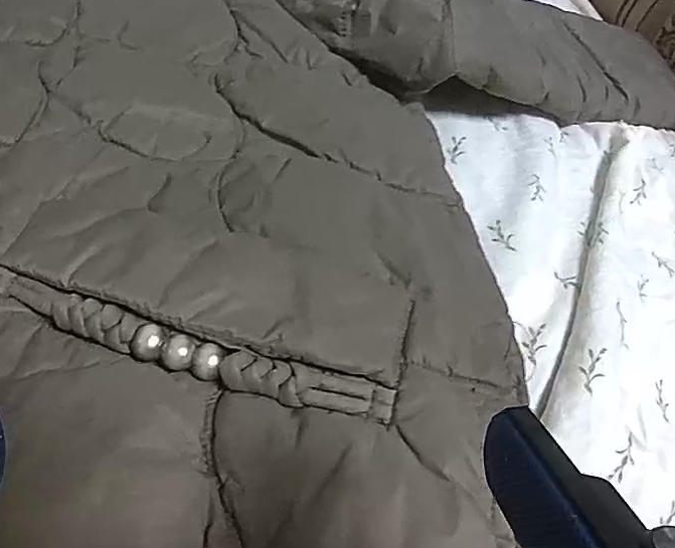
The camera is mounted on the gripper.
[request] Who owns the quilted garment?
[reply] The photo can't tell me who owns it.
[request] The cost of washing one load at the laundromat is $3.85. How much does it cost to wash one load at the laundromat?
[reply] $3.85
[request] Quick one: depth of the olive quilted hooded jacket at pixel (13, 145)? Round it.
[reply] 0.22 meters
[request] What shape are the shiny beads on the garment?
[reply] The shiny beads are round, like little balls.
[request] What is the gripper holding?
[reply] Nothing that can be seen.
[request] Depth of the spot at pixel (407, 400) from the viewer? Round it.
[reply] 0.19 meters
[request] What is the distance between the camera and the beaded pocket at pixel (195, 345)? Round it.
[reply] 0.17 meters
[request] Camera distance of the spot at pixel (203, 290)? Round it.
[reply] 0.18 meters
